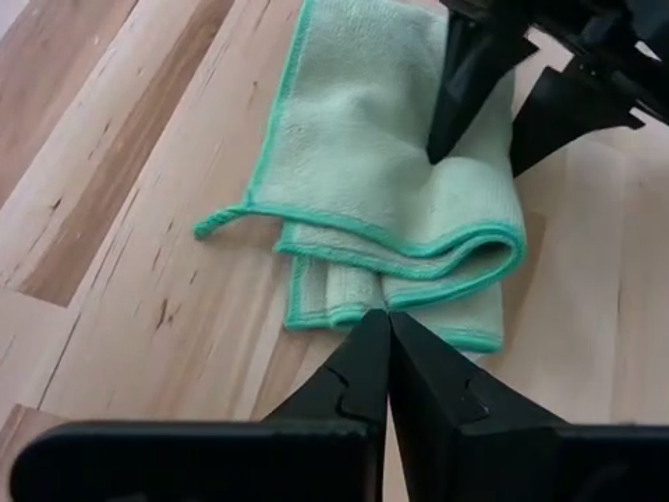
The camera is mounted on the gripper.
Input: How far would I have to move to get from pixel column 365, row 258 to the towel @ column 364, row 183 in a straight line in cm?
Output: Around 3.8cm
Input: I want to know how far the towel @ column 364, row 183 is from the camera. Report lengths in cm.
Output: Around 22.0cm
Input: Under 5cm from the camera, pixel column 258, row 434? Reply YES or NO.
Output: YES
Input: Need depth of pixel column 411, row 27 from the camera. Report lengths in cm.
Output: Around 24.8cm
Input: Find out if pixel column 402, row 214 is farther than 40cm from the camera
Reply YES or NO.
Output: NO
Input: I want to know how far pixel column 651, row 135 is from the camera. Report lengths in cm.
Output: Around 30.0cm
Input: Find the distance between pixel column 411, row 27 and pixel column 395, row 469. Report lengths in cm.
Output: Around 22.7cm
